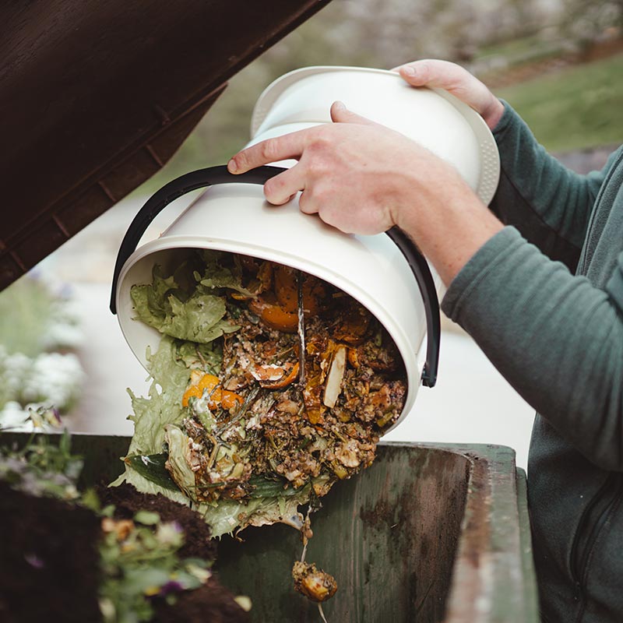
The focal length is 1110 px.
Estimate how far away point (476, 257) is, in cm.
77.4
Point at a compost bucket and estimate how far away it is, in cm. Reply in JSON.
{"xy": [307, 235], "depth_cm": 83.7}
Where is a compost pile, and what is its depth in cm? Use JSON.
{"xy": [256, 390], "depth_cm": 94.1}
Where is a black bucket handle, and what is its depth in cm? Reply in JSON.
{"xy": [262, 177], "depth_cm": 85.7}
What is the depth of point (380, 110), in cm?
93.3
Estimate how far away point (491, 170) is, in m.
1.058
